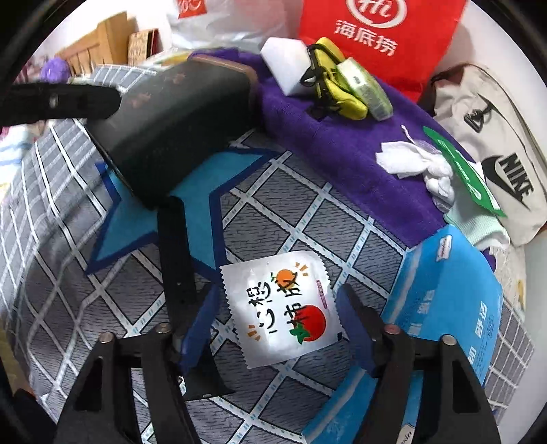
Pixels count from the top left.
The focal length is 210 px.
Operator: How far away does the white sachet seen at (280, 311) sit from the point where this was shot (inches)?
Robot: 4.6
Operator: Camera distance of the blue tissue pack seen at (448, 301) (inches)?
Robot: 3.0
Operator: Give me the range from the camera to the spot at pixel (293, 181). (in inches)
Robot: 6.2
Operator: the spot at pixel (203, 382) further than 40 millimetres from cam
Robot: Yep
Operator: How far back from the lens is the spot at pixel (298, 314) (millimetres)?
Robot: 119
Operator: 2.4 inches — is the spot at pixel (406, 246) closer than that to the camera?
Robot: Nope
